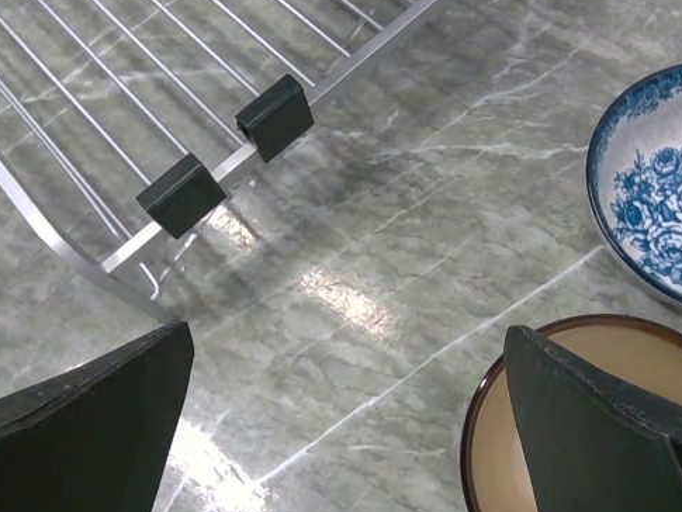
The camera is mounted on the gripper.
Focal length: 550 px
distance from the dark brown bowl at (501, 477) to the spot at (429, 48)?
~24.6 centimeters.

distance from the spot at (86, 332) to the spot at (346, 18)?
~24.1 centimeters.

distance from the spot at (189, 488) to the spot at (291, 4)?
~28.7 centimeters.

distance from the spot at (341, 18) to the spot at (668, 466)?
~33.5 centimeters.

